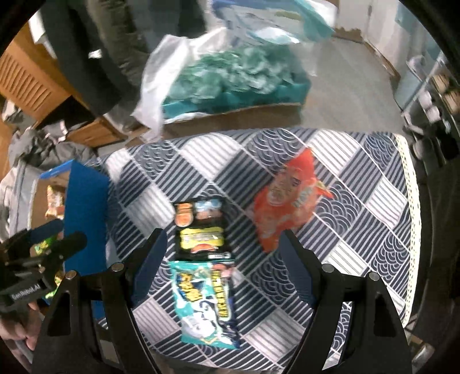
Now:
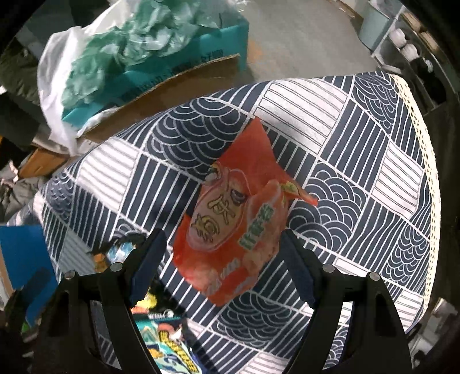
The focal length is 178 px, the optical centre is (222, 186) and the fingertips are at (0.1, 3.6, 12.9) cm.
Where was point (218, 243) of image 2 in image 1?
[281, 202]
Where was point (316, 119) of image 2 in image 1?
[339, 155]
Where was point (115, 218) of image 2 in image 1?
[205, 183]
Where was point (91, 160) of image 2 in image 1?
[199, 141]
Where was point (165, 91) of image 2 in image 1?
[242, 113]
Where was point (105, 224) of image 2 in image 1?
[194, 186]
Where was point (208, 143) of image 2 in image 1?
[281, 154]
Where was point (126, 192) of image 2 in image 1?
[222, 168]
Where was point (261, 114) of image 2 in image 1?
[311, 146]
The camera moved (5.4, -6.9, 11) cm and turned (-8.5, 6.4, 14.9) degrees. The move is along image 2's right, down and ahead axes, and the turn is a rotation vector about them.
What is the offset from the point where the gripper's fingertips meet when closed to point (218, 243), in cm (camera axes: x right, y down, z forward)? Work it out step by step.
Match in image 1: (281, 202)
Lens distortion: small
With the camera's turn undone = (281, 202) rotated by (8.5, -6.4, -14.9) degrees = (259, 163)
Shift in y = 163 - 243 = -80 px
Pixels from centre = 163 - 186 = -23 px
Depth = (focal length * move down - pixels from centre * move ahead) / shift = (178 * (-6.9) - (-23) * 11) / (-80) = (-1228.2 - (-253)) / (-80) = -975.2 / (-80) = 12.2 cm
Right of the camera = (x - centre x) * depth / focal length = (218 - 222) * 12.2 / 178 = -0.3 cm
Down from the camera = (y - centre y) * depth / focal length = (243 - 186) * 12.2 / 178 = 3.9 cm
From the fingertips = (right, down, depth) - fingertips = (-0.3, 3.9, 12.2) - (0.1, 3.6, 12.9) = (-0.4, 0.3, -0.7) cm
Between the fingers? yes
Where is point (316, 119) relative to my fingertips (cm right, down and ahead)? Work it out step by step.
Match in image 1: (339, 155)
Lens distortion: too large to triangulate
Estimated depth ~ 13.7 cm
Right of the camera ~ 8.6 cm
Down from the camera ~ -6.1 cm
From the fingertips = (right, down, depth) - fingertips = (8.6, -6.1, 13.7) - (0.1, 3.6, 12.9) = (8.5, -9.7, 0.8) cm
Between the fingers? no
